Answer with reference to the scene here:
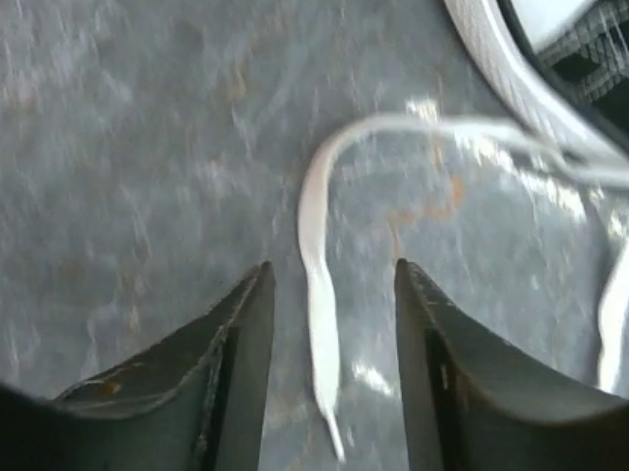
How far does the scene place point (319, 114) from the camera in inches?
7.84

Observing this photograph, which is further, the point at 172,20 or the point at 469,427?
the point at 172,20

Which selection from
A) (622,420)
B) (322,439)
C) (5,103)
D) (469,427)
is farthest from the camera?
(322,439)

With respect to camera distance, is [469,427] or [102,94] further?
[102,94]

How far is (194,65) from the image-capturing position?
0.634 feet

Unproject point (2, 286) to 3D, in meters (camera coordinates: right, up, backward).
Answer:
(-0.100, -0.016, -0.195)

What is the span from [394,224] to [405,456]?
8.4cm

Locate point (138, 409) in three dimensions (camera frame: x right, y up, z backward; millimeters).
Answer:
(-18, -18, -63)

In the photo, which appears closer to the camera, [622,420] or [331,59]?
[622,420]

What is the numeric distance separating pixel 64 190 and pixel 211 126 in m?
0.051

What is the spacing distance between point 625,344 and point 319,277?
120mm

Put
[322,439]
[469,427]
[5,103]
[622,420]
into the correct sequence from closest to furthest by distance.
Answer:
[622,420] → [469,427] → [5,103] → [322,439]

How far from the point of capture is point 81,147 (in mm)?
192

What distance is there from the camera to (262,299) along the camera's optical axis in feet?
0.419

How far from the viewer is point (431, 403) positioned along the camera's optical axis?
0.095 meters

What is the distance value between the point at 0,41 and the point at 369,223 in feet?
0.432

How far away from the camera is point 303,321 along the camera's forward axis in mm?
207

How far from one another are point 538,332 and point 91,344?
0.157m

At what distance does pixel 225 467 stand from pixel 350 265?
0.122m

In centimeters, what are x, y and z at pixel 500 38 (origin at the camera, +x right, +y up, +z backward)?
(5.7, 6.0, -17.4)

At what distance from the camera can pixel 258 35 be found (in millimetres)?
194

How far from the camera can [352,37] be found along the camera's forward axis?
0.648 ft

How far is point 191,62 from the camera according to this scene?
193 millimetres
